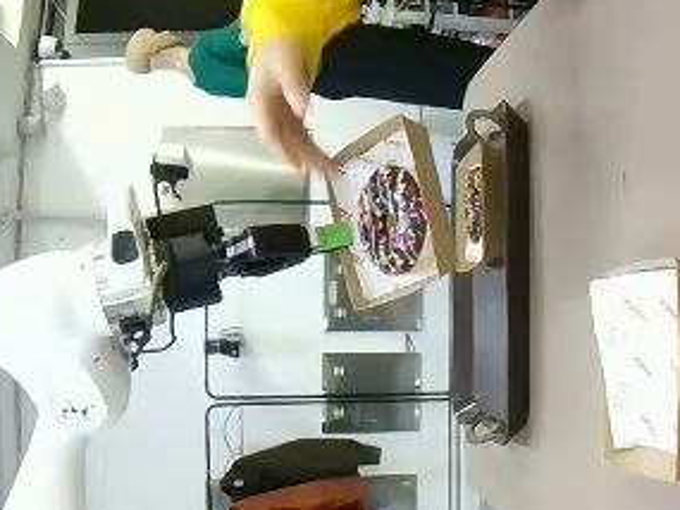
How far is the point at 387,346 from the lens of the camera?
4.547 meters

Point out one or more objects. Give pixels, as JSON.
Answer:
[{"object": "empty paper-lined box", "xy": [662, 365]}]

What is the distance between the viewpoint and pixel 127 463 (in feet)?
14.315

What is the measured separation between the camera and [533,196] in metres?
0.924

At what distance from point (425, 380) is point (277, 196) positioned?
4.147ft

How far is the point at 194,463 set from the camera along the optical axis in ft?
14.328

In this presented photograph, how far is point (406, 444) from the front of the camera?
4.444 m

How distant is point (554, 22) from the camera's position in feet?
2.823

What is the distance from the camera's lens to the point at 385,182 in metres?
0.735

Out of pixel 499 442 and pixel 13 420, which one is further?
pixel 13 420

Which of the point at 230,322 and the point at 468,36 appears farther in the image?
the point at 230,322

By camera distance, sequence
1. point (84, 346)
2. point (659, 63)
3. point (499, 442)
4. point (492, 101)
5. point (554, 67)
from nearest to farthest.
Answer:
point (659, 63) < point (84, 346) < point (554, 67) < point (499, 442) < point (492, 101)

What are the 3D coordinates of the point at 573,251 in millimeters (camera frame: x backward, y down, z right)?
(-784, -5, 216)

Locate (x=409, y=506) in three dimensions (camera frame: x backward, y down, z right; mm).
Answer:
(-4372, 1311, 346)

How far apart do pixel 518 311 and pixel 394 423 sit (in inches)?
143.07

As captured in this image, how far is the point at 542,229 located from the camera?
34.78 inches

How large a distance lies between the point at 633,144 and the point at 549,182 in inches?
8.30

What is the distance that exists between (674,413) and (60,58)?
16.043ft
